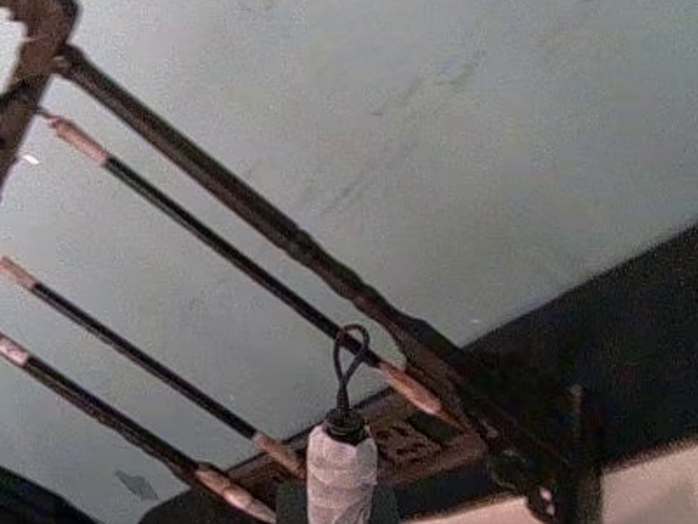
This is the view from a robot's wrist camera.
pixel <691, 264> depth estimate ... 406 millimetres
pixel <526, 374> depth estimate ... 366 millimetres
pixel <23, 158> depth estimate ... 536 millimetres
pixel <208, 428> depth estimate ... 769 millimetres
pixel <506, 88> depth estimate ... 404 millimetres
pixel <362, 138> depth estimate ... 451 millimetres
